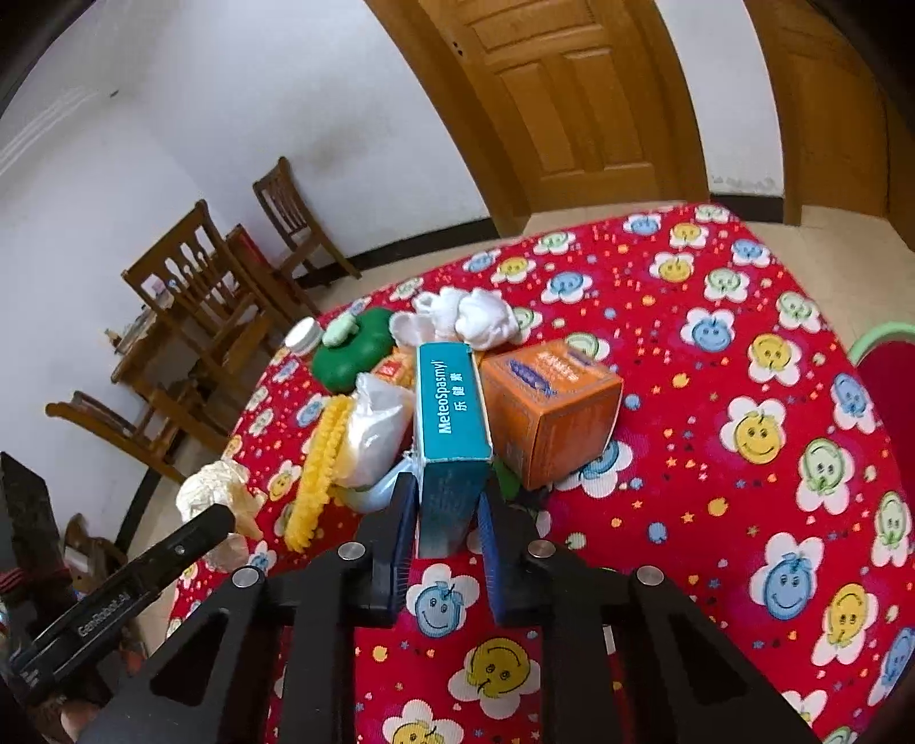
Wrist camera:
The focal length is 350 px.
(1) camera frame: the location of the teal box located at (452,430) relative to the orange box located at (551,399), as left/right, up/down, forward/back distances? Report lengths in inches.
Solution: 1.4 inches to the left, 0.3 inches down, 1.0 inches back
(2) Is the teal box located at (452,430) thinner than 0.3 inches in width?
Solution: no
